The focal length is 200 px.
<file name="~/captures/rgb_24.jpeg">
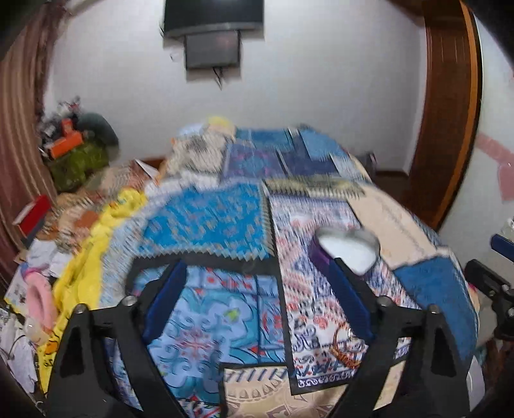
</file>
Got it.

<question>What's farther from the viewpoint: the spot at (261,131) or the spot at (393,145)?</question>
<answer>the spot at (393,145)</answer>
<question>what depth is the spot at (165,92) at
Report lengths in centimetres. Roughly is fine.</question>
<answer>About 120 cm from the camera.</answer>
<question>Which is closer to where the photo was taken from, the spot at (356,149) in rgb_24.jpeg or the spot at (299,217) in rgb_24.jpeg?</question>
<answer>The spot at (299,217) in rgb_24.jpeg is in front.</answer>
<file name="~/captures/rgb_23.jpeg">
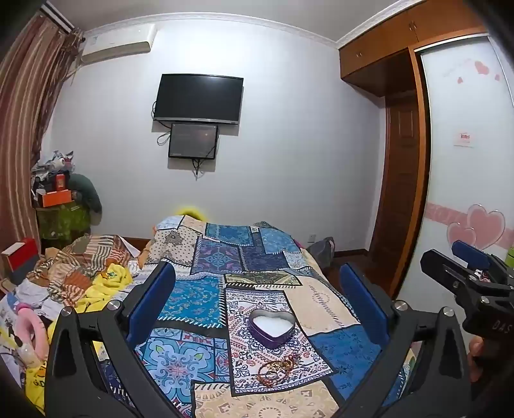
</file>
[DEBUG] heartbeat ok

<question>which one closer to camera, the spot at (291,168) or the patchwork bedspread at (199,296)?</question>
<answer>Going with the patchwork bedspread at (199,296).</answer>
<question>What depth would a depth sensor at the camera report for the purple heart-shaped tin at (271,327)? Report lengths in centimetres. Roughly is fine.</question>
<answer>Maybe 35 cm.</answer>
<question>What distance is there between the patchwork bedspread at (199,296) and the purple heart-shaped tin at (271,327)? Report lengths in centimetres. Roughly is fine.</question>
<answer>That's roughly 22 cm.</answer>
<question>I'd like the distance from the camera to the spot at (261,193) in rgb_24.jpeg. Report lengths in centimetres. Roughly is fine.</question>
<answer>I'd estimate 40 cm.</answer>
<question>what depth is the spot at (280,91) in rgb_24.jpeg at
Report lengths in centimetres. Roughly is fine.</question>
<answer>Around 131 cm.</answer>
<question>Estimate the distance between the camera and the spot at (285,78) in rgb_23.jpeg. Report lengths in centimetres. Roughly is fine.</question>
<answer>158 cm or so.</answer>
